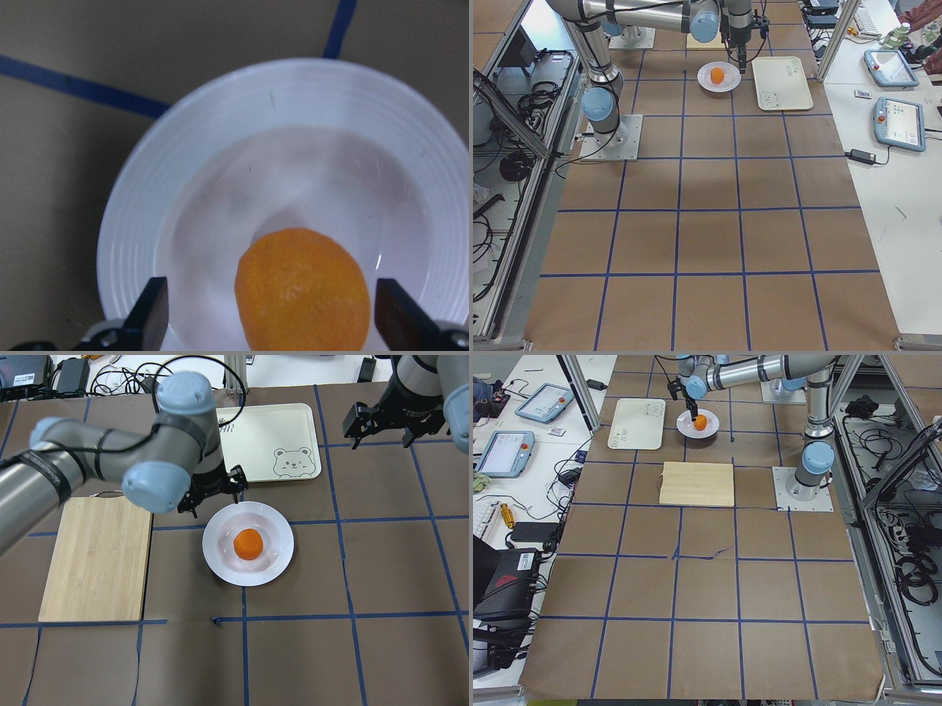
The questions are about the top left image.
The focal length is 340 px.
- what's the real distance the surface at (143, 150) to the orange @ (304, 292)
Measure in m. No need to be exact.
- 0.10 meters
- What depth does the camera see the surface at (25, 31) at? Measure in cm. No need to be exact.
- 19 centimeters
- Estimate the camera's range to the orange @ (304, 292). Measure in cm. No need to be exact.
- 16 centimeters
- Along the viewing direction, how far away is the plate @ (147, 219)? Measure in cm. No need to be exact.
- 19 centimeters
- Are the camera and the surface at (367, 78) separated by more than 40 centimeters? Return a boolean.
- false
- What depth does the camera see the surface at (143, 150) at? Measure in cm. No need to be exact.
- 17 centimeters
